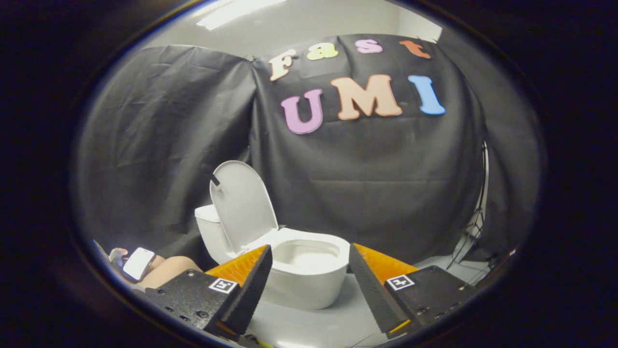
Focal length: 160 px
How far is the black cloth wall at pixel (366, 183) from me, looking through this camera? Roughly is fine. approximately 75 cm
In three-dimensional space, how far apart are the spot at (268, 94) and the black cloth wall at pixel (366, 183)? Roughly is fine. approximately 95 cm
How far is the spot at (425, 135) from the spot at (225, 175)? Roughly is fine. approximately 97 cm
